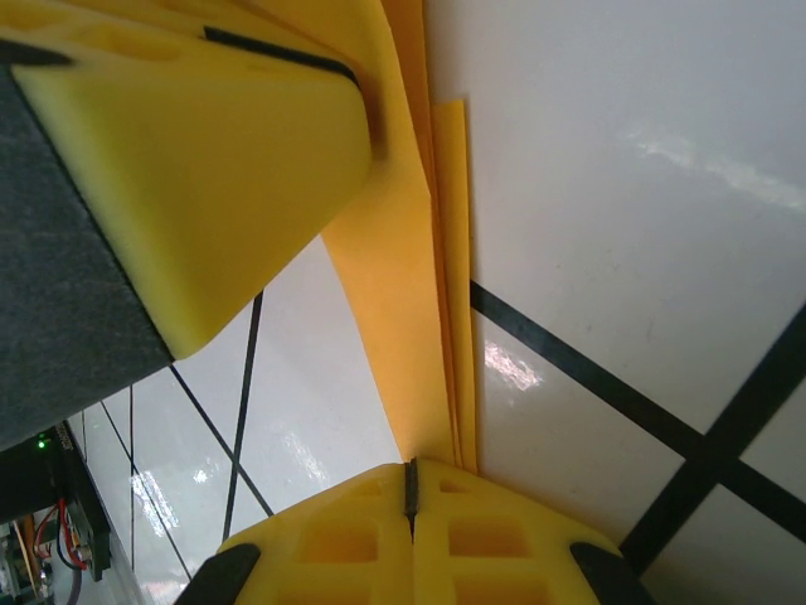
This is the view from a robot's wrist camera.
Input: Which side of the fingers is the paper near (403, 315) on, and how far over? [metres]
Output: 0.002 m left.
Input: How much approach distance remains between the fingertips and the paper near (403, 315)? [metres]
Output: 0.011 m.
